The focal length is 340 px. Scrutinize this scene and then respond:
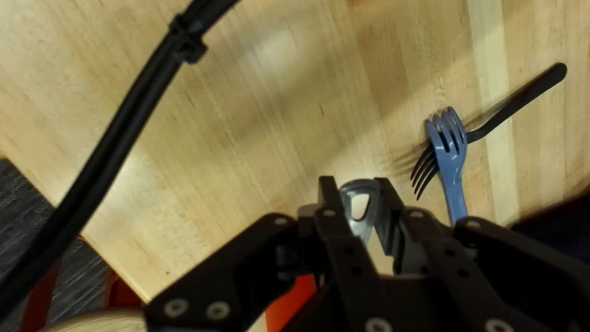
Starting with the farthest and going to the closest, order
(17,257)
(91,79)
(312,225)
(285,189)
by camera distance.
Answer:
(17,257) → (285,189) → (91,79) → (312,225)

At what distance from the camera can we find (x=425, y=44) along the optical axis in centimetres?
21.2

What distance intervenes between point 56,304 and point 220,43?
4.789ft

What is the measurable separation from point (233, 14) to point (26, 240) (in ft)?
4.33

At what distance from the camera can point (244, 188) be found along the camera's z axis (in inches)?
8.10

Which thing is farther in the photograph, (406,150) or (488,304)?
(406,150)

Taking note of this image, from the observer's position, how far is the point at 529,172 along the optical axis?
29.0 cm

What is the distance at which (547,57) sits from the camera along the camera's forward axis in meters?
0.25

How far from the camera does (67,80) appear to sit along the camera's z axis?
15.7 cm

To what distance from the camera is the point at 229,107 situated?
18.5 centimetres

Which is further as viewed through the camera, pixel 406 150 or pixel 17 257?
pixel 17 257

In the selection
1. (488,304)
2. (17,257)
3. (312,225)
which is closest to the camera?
(488,304)

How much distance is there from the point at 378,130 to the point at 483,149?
9.9 centimetres

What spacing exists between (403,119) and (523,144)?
12.4cm

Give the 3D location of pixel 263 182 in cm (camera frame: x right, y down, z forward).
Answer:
(-1.9, 1.0, 20.8)

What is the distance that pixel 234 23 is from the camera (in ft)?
0.56

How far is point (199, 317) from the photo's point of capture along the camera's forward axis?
8.0cm

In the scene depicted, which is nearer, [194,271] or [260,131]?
[194,271]

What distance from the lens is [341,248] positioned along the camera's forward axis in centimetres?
9.9

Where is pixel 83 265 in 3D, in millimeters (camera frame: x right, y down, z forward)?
(-755, 354, 1205)

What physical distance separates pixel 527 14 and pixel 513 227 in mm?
183

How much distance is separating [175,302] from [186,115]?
0.12m

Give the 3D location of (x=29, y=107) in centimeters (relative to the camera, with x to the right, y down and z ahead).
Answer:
(-12.3, -2.7, 15.7)
